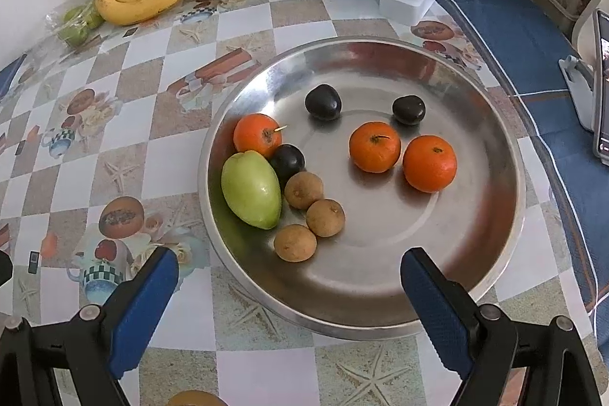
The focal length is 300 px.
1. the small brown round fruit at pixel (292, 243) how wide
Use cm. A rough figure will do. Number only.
3
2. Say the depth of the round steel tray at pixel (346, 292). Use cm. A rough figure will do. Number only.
18
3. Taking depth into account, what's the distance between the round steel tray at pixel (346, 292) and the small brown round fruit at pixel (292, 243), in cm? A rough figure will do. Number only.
5
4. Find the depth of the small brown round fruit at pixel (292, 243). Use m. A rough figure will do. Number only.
0.18
